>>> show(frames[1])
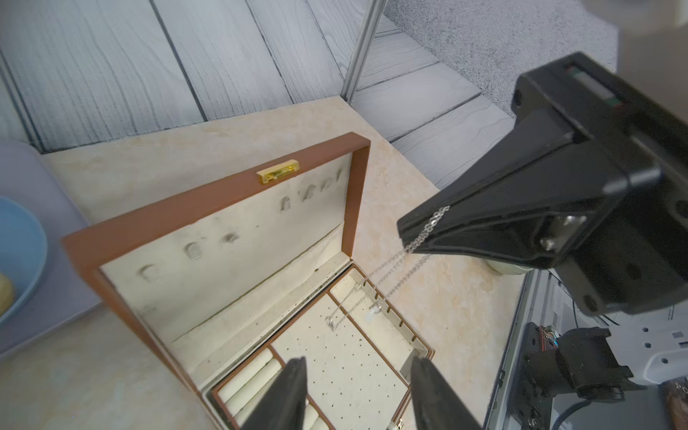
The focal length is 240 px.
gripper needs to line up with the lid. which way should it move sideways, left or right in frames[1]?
left
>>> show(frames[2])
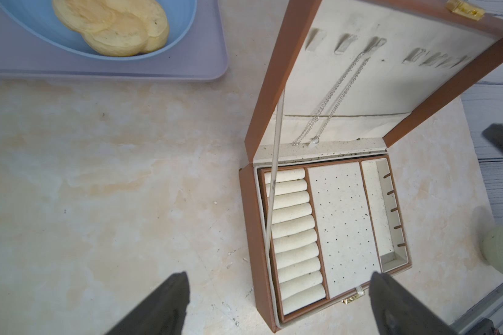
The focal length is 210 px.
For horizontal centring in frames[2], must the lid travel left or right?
left
